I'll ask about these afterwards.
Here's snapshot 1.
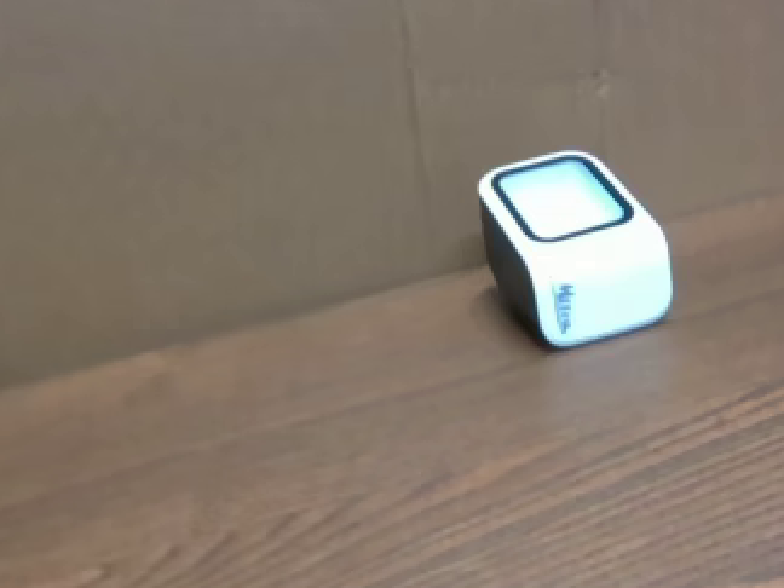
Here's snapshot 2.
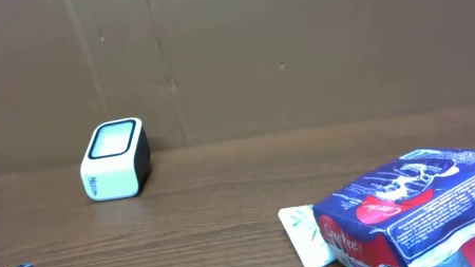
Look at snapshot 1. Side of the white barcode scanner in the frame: right.
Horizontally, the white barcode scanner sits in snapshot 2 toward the left.
